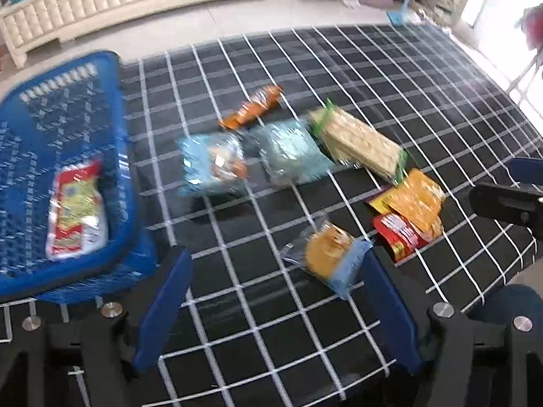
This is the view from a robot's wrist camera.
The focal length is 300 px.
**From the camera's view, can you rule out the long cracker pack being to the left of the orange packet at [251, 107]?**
yes

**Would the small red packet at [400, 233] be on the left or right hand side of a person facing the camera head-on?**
left

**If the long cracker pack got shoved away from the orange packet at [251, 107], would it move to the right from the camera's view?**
yes

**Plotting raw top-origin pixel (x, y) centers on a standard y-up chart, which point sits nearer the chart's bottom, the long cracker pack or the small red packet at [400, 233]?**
the long cracker pack

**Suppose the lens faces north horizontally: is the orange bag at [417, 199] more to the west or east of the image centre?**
east

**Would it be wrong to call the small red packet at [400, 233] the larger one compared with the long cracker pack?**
yes

